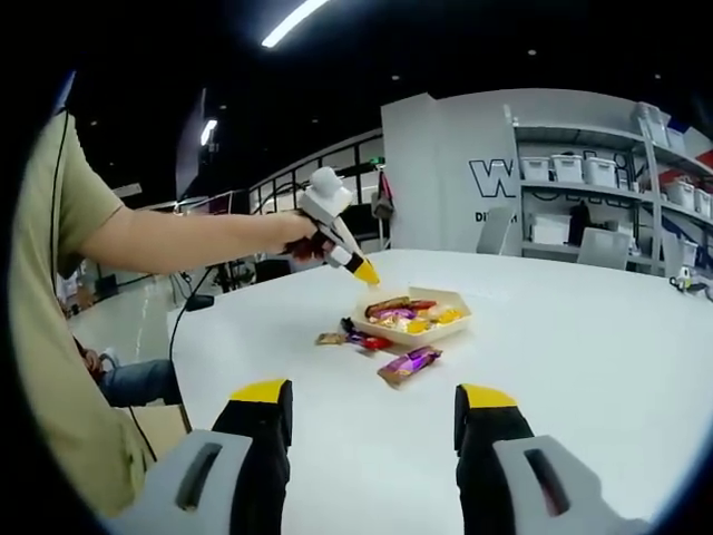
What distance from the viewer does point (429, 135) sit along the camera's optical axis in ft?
7.940

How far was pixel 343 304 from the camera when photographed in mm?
538

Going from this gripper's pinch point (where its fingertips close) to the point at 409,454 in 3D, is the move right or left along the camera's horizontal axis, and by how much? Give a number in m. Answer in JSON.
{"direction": "right", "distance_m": 0.022}

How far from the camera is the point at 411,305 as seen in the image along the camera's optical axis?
1.463ft

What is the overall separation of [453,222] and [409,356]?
2632 millimetres

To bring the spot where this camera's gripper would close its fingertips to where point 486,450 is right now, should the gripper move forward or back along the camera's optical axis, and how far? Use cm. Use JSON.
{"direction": "back", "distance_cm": 7.5}

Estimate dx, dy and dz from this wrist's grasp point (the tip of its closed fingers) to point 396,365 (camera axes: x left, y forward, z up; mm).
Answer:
(-20, 143, -50)

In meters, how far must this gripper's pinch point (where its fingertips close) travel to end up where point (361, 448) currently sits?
0.106

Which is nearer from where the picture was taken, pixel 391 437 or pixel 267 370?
pixel 391 437

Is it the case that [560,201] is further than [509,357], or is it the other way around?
[560,201]

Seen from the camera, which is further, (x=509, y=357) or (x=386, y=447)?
(x=509, y=357)

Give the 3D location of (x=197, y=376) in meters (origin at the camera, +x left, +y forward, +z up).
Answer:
(0.259, 0.258, -0.147)

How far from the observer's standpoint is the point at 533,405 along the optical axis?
0.179 meters

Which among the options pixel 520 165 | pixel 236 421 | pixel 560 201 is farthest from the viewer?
pixel 560 201

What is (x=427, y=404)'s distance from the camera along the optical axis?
219 mm

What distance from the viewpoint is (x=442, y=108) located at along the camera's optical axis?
2.269 m

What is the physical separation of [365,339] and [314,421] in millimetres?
161

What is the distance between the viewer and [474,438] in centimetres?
6.1

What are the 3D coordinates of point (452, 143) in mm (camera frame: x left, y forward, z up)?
(-986, 2352, 1619)

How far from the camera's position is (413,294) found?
50.7 cm

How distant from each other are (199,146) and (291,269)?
2058 millimetres

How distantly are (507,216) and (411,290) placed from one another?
4.106 ft

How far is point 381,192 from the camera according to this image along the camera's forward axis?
271.7 cm

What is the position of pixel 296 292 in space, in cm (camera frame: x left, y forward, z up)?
(21.4, 66.0, -4.2)

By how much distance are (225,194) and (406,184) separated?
2333mm

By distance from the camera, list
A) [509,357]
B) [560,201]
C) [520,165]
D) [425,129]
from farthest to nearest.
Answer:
[425,129], [560,201], [520,165], [509,357]

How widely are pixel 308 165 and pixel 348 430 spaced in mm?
4970
